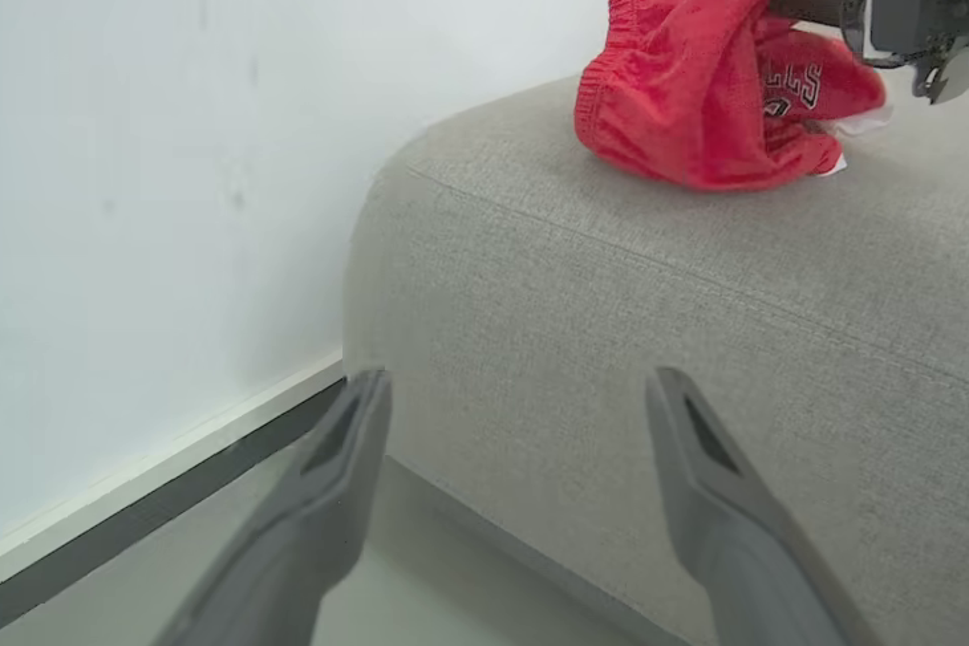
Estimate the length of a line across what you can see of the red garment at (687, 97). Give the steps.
Real span ≈ 12.4 cm
Edge pixels: (596, 151), (802, 30)
Span in pixels = √((802 - 596)² + (151 - 30)²) = 239 px
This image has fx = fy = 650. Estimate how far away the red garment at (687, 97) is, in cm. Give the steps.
Distance from the camera = focal length · real span / span in pixels = 650 · 12.4 / 239 = 33.7 cm
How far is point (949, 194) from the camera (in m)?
0.359
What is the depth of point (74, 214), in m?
0.396
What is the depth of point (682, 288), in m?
0.326
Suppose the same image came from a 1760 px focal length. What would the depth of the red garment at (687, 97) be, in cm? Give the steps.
Distance from the camera = focal length · real span / span in pixels = 1760 · 12.4 / 239 = 91.3 cm
